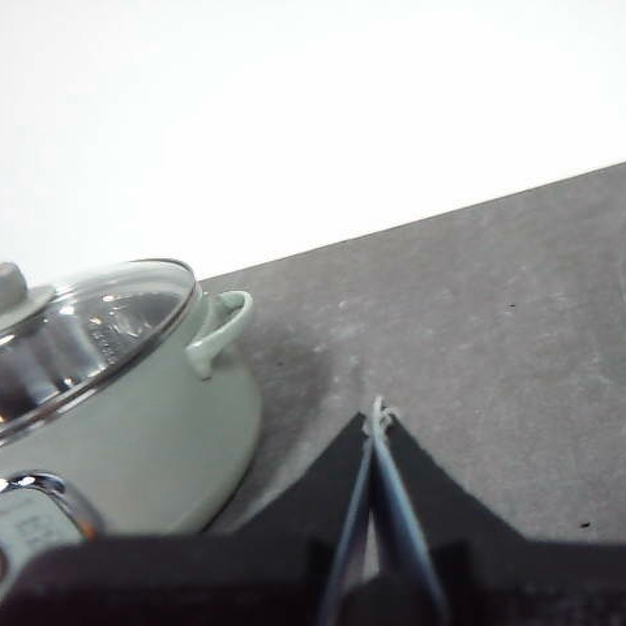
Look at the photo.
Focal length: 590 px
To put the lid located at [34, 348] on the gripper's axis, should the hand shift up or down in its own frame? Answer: Down.
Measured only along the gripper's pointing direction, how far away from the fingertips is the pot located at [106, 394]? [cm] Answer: About 17.8 centimeters.
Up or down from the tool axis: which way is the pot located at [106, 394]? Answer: Down.
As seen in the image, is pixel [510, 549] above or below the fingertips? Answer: Below.
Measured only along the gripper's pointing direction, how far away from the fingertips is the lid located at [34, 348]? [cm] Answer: About 25.3 centimeters.
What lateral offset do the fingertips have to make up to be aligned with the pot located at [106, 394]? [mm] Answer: Left: 148 millimeters.
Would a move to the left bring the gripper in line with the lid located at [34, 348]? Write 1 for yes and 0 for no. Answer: 1
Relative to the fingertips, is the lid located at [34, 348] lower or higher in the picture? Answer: Higher.
